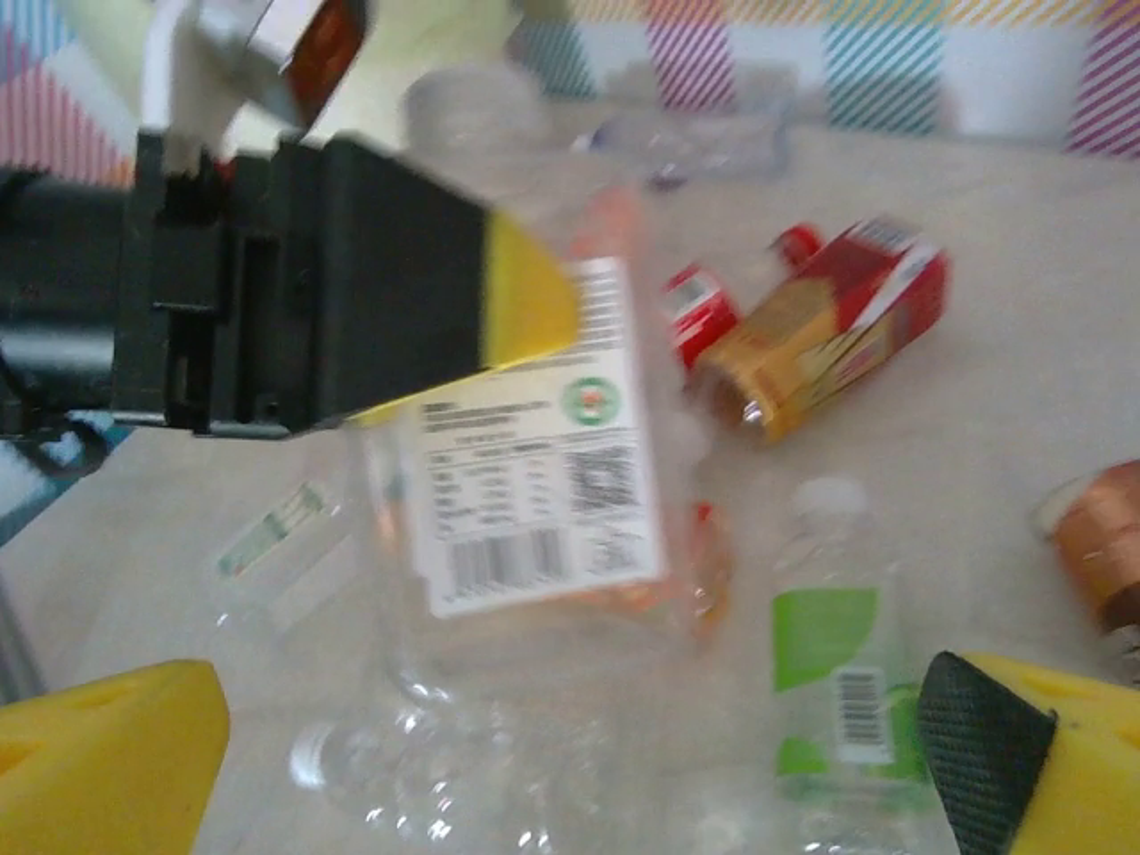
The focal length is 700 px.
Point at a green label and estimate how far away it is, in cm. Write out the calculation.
Pixel: (829, 642)
Opposite edges: (773, 640), (866, 640)
Size in the image = 866 - 773 = 93 px
True size ~ 3.5 cm
Depth = focal length * true size / size in the image = 700 * 3.5 / 93 = 26.3 cm
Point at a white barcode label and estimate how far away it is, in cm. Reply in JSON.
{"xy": [535, 446], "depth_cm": 17.7}
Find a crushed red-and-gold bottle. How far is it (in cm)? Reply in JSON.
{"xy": [829, 330], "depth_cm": 36.8}
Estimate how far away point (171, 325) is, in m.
0.14
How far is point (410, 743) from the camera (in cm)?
36.7
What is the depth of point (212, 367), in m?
0.15
